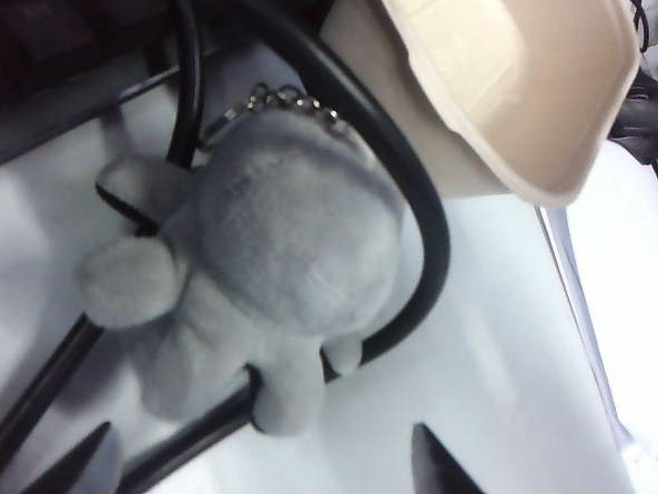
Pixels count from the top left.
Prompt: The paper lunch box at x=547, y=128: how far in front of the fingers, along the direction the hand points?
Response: 14.4 cm.

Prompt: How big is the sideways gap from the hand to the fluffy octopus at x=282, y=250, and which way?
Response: 0.3 cm to the right.

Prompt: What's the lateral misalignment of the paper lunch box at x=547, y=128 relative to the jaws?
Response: 10.7 cm to the right.

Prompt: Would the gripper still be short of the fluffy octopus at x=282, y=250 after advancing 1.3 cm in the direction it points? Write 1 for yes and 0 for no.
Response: 1

